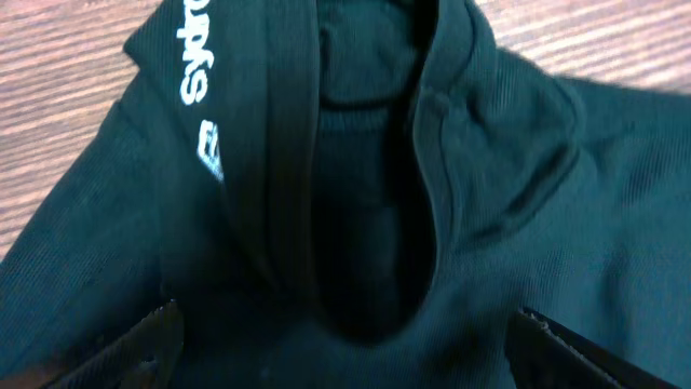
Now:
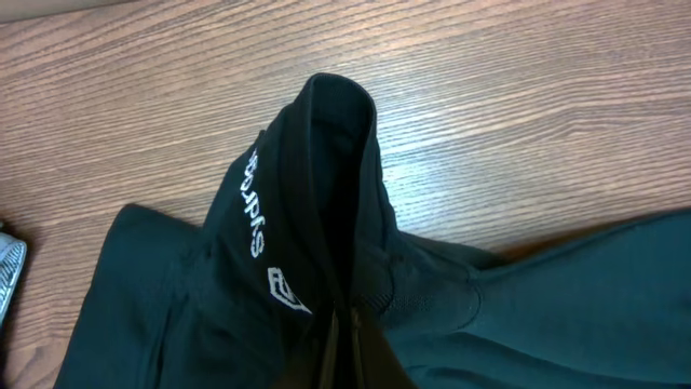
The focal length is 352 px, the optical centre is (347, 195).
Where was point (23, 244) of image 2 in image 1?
out of view
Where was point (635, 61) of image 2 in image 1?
out of view
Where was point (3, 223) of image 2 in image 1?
out of view
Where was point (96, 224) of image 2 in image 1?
out of view
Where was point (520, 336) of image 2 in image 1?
out of view
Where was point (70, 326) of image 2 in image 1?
out of view
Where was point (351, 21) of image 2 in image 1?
out of view
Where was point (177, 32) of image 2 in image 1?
out of view
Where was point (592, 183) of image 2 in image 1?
out of view
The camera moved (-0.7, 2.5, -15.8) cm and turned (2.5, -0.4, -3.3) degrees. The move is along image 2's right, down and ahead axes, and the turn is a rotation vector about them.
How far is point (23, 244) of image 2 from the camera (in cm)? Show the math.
Match in image 1: out of view, so can't triangulate
Estimated depth ≈ 25.0 cm
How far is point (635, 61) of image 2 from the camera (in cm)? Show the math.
Match in image 1: out of view, so can't triangulate
Estimated depth ≈ 29.3 cm
